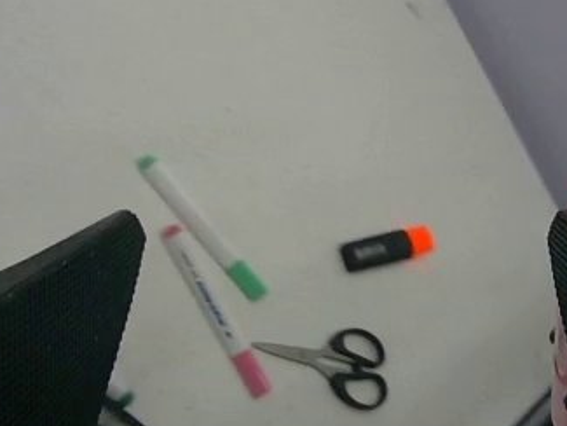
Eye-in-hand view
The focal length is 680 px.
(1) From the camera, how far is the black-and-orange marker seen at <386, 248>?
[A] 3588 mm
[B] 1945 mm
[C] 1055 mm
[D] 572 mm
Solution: D
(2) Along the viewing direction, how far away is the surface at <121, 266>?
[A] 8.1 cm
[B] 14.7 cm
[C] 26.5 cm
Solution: B
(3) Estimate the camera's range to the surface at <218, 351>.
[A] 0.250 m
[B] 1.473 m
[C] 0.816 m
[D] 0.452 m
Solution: D
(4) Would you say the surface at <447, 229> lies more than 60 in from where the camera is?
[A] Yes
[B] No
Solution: B
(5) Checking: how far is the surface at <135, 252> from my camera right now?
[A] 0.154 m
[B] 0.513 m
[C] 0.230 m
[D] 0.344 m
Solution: A
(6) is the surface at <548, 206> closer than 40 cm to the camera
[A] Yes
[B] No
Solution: B
